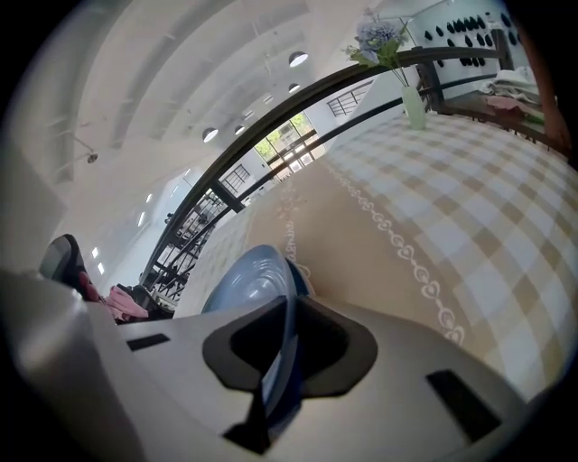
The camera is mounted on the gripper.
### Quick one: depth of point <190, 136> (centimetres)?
approximately 390.4cm

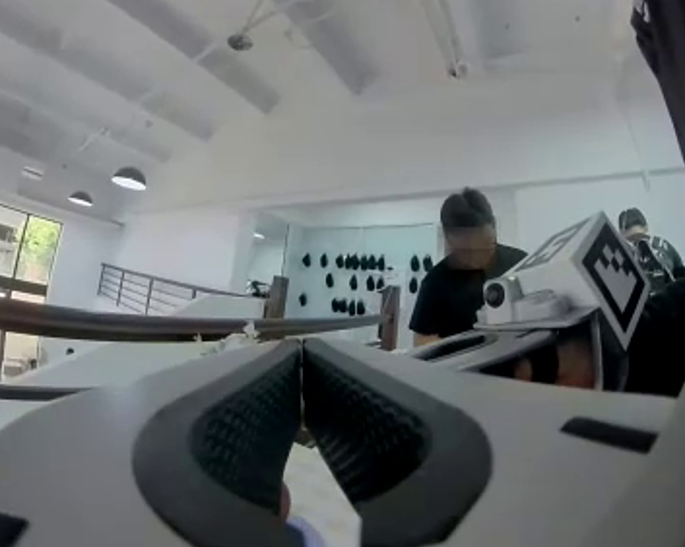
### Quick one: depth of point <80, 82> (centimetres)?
approximately 258.8cm

